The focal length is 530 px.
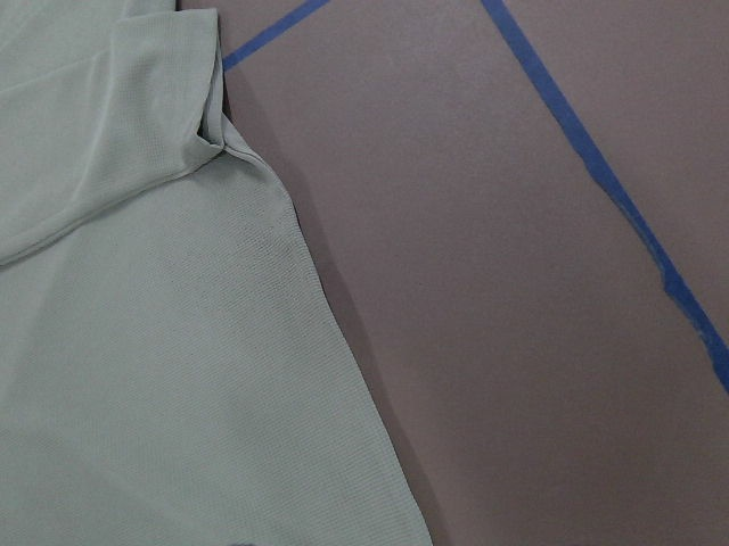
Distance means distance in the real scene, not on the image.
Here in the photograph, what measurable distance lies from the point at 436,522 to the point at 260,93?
277 mm

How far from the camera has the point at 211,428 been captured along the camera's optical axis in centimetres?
31.0

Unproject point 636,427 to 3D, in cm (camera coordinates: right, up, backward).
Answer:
(12.5, -7.2, -24.4)

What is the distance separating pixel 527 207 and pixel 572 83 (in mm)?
71

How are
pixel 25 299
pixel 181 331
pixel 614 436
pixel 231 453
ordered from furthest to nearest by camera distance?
pixel 25 299 > pixel 181 331 > pixel 231 453 > pixel 614 436

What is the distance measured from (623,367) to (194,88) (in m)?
0.31

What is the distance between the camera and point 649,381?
0.804 feet

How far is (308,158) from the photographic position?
32.5 cm

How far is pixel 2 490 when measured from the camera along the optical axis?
0.35m

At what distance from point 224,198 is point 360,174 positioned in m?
0.09

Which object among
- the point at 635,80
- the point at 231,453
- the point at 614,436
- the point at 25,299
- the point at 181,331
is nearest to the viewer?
the point at 614,436

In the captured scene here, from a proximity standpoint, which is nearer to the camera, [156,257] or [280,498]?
[280,498]

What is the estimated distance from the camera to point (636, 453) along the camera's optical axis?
0.793 feet

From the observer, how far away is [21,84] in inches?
16.49

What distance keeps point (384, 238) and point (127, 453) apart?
20.6 cm

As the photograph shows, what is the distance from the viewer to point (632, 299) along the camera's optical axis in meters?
0.25

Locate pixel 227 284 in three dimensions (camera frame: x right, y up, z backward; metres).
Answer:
(-0.086, -0.008, -0.326)

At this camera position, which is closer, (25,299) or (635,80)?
(635,80)

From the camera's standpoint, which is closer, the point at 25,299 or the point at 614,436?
the point at 614,436

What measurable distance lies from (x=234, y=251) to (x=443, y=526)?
0.20 metres

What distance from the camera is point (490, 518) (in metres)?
0.26

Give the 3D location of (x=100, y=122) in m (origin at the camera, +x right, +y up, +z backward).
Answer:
(-0.186, 0.105, -0.369)

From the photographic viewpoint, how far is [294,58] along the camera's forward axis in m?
0.34
